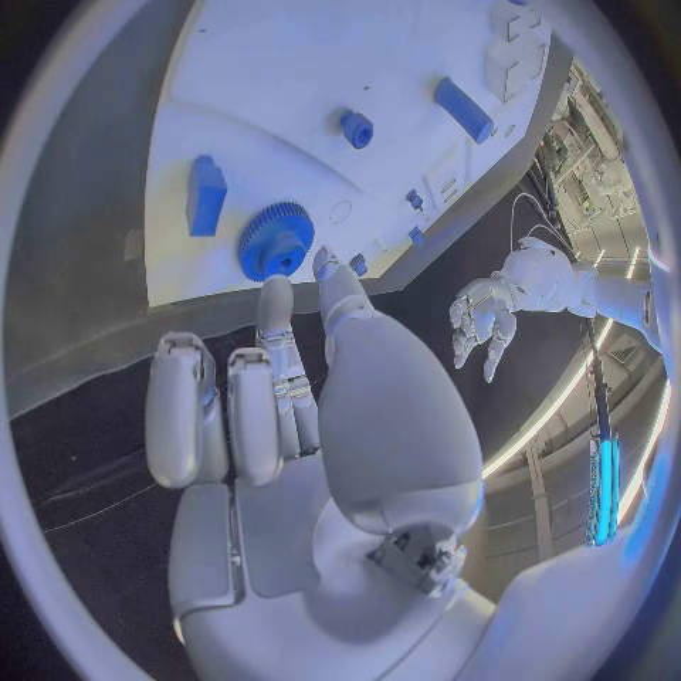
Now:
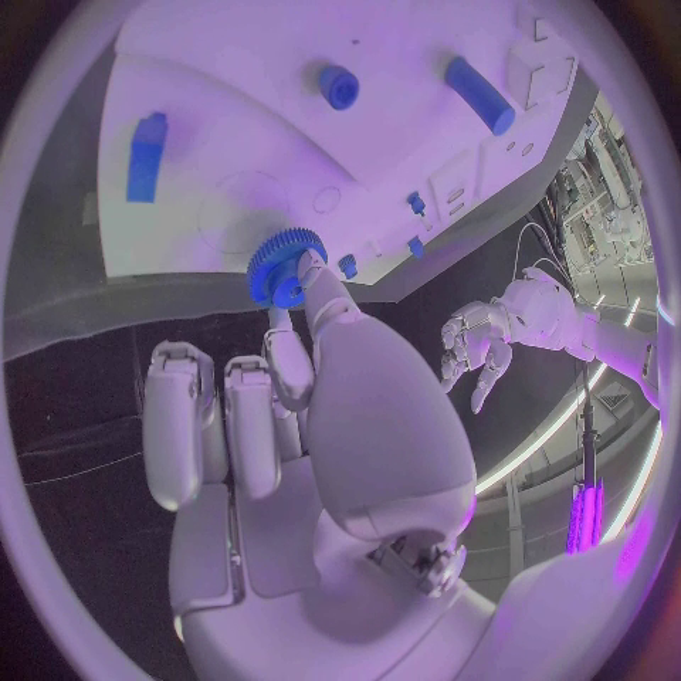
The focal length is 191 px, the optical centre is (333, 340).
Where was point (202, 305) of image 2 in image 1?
[231, 321]
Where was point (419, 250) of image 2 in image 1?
[419, 238]
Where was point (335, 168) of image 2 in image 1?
[347, 185]
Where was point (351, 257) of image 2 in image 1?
[360, 256]
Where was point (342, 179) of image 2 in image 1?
[353, 193]
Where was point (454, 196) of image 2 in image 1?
[447, 186]
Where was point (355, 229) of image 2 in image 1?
[363, 231]
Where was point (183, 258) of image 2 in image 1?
[220, 281]
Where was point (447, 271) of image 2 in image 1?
[447, 252]
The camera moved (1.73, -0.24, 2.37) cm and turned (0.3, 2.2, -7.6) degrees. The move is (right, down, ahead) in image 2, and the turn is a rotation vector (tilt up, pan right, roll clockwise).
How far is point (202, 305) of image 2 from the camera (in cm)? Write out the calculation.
Same point in image 1: (231, 321)
Lens distortion: too large to triangulate
Depth by eye: about 17.0 cm
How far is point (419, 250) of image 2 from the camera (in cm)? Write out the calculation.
Same point in image 1: (419, 238)
Lens distortion: too large to triangulate
Depth by eye: about 25.8 cm
